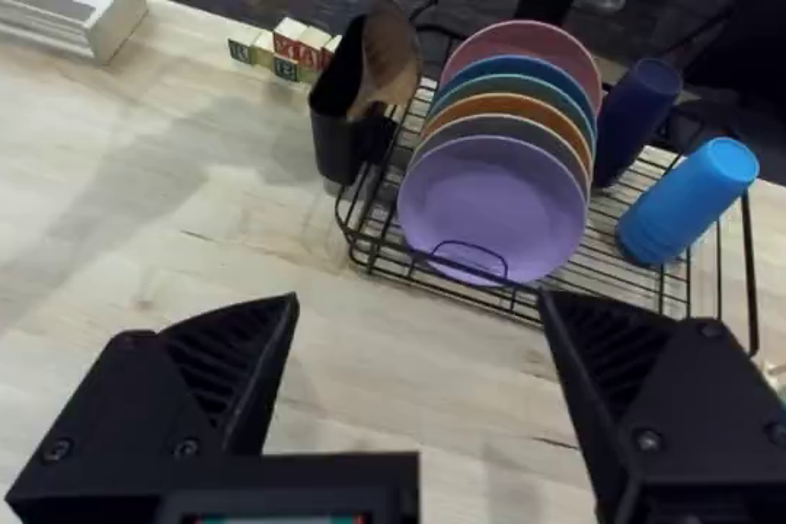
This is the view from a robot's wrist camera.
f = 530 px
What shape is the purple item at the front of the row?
It is round, like a disc.
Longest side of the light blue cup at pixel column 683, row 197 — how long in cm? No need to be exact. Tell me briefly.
Roughly 16cm at its longest.
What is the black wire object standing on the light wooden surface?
It is a dish rack.
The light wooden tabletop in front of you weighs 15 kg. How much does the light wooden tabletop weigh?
15 kg
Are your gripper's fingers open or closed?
Your gripper's fingers are open, with a wide gap between them.
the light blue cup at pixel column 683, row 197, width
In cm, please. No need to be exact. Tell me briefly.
7cm, roughly.
